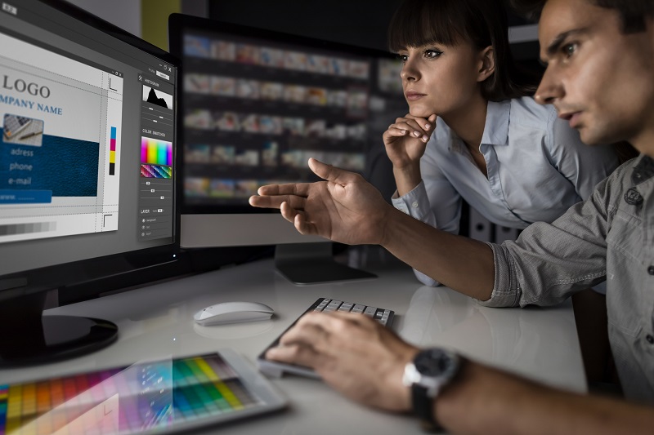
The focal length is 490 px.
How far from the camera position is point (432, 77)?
53.6 inches

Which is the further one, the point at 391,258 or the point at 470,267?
the point at 391,258

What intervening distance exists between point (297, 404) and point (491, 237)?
1157 mm

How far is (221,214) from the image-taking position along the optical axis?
3.95ft

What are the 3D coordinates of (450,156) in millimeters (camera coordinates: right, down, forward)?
(379, -189, 1502)

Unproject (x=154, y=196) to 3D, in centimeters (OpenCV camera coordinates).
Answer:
(-32, -4, 91)

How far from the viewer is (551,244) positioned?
101 centimetres

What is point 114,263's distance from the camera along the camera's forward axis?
815mm

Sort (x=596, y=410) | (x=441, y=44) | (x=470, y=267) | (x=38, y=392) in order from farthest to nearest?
(x=441, y=44)
(x=470, y=267)
(x=38, y=392)
(x=596, y=410)

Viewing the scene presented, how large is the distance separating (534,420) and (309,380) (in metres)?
0.26

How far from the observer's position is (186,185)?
117 centimetres

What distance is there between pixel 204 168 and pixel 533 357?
0.84 meters

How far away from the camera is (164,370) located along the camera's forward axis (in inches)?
24.7

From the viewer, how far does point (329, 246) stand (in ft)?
4.90

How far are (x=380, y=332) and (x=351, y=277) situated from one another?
0.69 m

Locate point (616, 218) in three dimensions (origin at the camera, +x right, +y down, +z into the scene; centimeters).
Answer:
(54, 0, 91)

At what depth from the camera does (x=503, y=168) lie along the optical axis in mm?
1384

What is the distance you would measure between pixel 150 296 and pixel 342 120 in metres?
0.70

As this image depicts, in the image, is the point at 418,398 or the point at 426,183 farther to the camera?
the point at 426,183

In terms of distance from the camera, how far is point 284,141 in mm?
1293

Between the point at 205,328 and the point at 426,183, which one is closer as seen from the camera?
the point at 205,328

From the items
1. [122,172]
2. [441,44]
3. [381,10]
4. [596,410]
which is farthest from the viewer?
[381,10]

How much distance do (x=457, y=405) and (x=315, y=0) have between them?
75.7 inches
